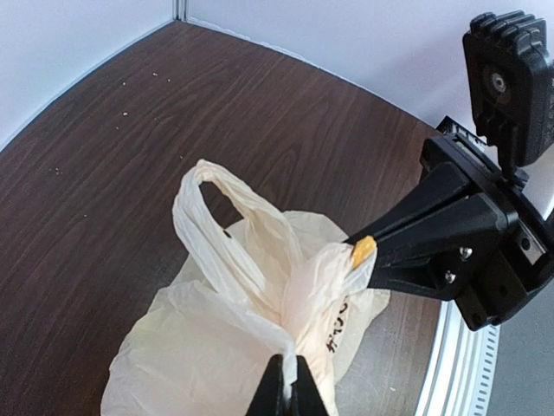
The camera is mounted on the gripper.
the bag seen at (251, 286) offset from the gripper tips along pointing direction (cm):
4.4
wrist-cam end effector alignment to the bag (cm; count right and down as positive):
(-1.7, -0.3)
